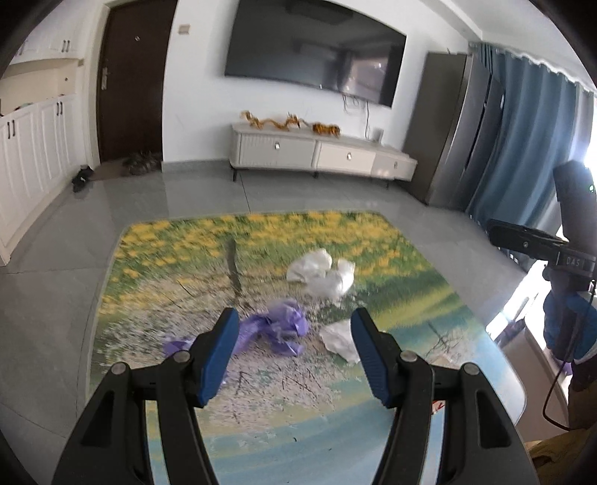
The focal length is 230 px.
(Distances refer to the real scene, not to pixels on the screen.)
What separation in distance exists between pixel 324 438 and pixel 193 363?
0.184 metres

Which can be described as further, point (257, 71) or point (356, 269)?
point (257, 71)

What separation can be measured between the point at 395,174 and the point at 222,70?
186.1 cm

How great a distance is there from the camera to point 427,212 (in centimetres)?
196.5

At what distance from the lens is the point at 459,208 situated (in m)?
2.258

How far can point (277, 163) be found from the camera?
65.53 inches

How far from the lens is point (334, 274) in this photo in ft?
1.016

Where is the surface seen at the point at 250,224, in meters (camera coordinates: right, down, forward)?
(-0.085, -0.053, 0.431)

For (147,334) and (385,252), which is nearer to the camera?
(147,334)

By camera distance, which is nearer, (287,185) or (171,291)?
(171,291)

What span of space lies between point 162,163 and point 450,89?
2773mm

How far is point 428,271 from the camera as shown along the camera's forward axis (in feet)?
1.322

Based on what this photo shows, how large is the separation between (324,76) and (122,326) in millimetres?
2056

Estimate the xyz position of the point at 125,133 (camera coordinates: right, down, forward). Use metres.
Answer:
(-1.804, -1.255, 1.685)

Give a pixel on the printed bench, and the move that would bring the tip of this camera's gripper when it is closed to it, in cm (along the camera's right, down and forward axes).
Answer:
(179, 261), offset (-17.8, -1.9, 19.0)

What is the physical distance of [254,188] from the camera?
1.604 metres

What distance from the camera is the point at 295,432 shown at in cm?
17.1

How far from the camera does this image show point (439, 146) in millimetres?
1758
